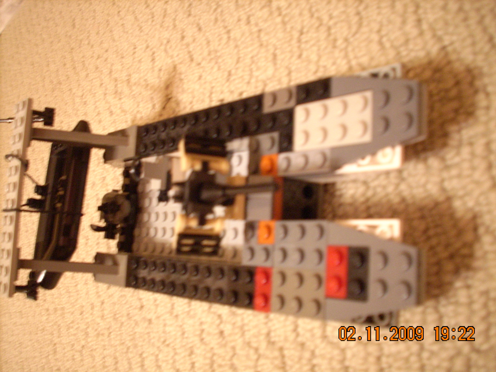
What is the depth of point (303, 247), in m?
0.18
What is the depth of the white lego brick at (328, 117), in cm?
17.6
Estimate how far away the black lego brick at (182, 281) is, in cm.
22.5
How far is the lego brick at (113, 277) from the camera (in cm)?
27.0
